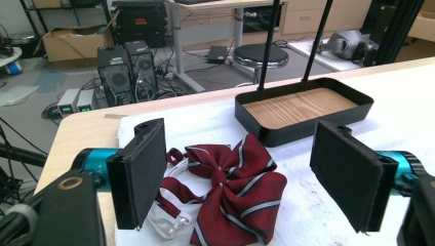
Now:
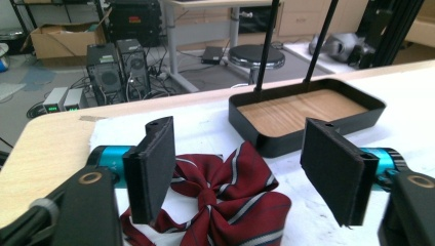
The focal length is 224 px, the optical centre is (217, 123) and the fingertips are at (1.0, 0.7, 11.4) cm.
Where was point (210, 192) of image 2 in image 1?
[221, 173]
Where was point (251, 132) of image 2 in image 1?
[255, 126]
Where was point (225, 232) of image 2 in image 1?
[233, 201]
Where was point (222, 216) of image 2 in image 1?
[231, 191]
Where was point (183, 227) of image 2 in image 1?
[200, 198]
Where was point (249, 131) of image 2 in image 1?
[253, 125]
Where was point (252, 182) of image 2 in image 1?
[255, 166]
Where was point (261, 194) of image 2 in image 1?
[262, 174]
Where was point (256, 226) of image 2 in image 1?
[258, 196]
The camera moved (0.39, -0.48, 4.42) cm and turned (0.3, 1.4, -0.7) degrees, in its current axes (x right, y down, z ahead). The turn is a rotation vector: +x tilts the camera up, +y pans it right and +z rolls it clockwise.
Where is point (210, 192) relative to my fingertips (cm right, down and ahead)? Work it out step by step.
Same point in image 1: (221, 173)
Lens distortion: small
Corrected for the turn = (221, 173) rotated by (-0.3, -1.4, 0.7) degrees = (215, 174)
Parallax in y = 174 − 192 = -18 px
Pixels from centre = 174 − 123 = 51 px
Depth = (focal length × move down − pixels from centre × move ahead) ÷ parallax = (224 × (-0.48) − 51 × 4.42) ÷ (-18) = (-107.52 − 225.42) ÷ (-18) = -332.94 ÷ (-18) = 18.5 cm
Right of the camera = (x − centre x) × depth ÷ focal length = (210 − 217) × 18.5 ÷ 224 = -0.6 cm
Down from the camera = (y − centre y) × depth ÷ focal length = (192 − 123) × 18.5 ÷ 224 = 5.7 cm
Offset = (right, down, depth) − fingertips = (-0.6, 5.7, 18.5) − (1.0, 0.7, 11.4) = (-1.6, 5.0, 7.1) cm
Between the fingers? no
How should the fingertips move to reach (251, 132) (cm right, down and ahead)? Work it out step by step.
Same point in image 1: (255, 126)
Lens distortion: small
Corrected for the turn = (255, 126) rotated by (-0.3, -1.4, 0.7) degrees = (249, 128)
Parallax in y = 128 − 132 = -4 px, too small to triangulate
Estimated depth ≈ 24.8 cm
Right of the camera = (x − centre x) × depth ÷ focal length = (251 − 217) × 24.8 ÷ 224 = 3.8 cm
Down from the camera = (y − centre y) × depth ÷ focal length = (132 − 123) × 24.8 ÷ 224 = 1.0 cm
Offset = (right, down, depth) − fingertips = (3.8, 1.0, 24.8) − (1.0, 0.7, 11.4) = (2.8, 0.3, 13.4) cm
Between the fingers? no
